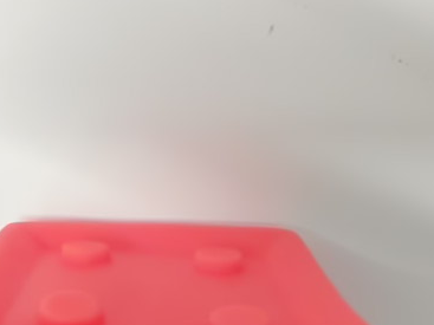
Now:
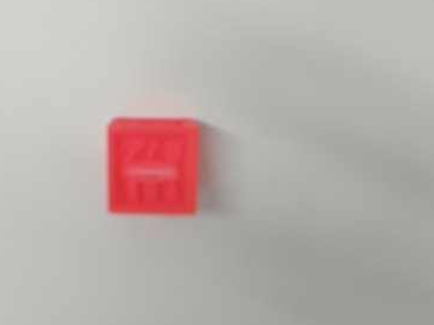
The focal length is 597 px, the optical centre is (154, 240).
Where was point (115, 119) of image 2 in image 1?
[12, 234]
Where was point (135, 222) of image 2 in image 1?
out of view
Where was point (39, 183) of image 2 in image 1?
out of view
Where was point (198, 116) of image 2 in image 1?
[307, 212]
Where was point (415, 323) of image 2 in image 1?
out of view
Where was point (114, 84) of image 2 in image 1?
[7, 105]
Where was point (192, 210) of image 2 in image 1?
out of view
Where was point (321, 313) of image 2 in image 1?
out of view
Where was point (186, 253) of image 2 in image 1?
out of view
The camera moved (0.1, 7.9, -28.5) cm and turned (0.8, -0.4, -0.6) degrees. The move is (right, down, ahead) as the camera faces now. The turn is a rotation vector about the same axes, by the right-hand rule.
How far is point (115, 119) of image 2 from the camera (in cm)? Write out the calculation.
Match in image 1: (12, 234)
Lens distortion: small
With the camera's turn undone = (12, 234) rotated by (-0.8, 0.4, 0.6) degrees = (16, 241)
Disparity in y = 241 - 119 = 122 px
Pixels from centre = 241 - 240 = 1 px
Depth = (focal length * move down - pixels from centre * move ahead) / disparity = (597 * 7.9 - 1 * (-28.5)) / 122 = (4716.3 - (-28.5)) / 122 = 4744.8 / 122 = 38.9 cm
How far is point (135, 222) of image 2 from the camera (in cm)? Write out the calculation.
Match in image 1: out of view, so can't triangulate
Depth by eye ≈ 41.9 cm
